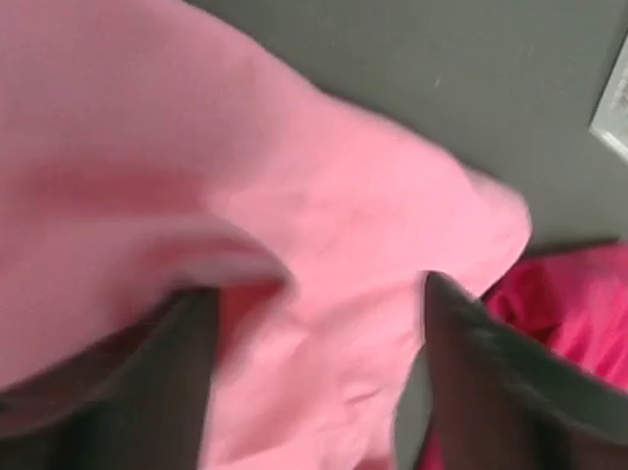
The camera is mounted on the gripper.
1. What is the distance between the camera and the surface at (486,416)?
~8.8 centimeters
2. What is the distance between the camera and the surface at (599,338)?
~35.0 centimeters
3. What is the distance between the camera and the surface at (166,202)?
~15.6 centimeters
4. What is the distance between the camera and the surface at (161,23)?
~14.3 centimeters
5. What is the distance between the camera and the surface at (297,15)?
~17.3 centimeters
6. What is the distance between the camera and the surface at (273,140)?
~17.6 centimeters
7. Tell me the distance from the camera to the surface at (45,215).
~13.7 centimeters
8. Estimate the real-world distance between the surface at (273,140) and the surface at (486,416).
~10.7 centimeters
